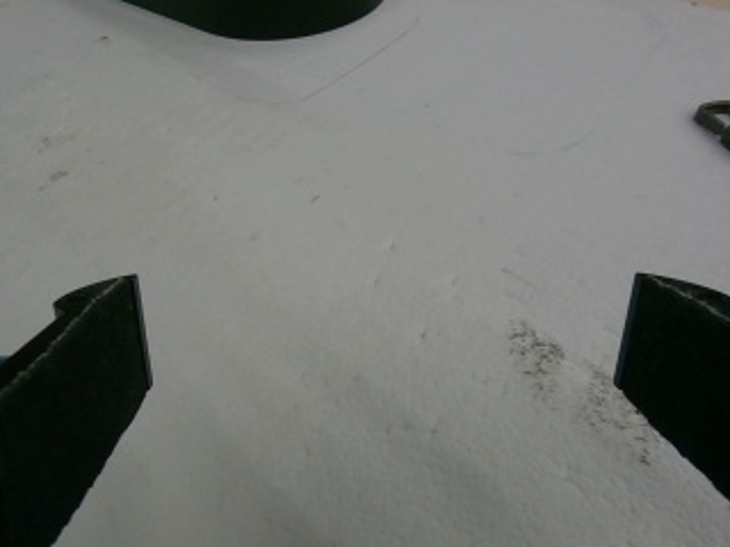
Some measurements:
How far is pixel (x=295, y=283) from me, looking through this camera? 18.5 cm
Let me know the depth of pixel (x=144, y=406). 15.4 cm
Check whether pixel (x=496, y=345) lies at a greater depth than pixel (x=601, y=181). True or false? False
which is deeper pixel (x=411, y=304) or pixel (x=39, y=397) Pixel (x=411, y=304)
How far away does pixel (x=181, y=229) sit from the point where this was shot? 20.4 cm
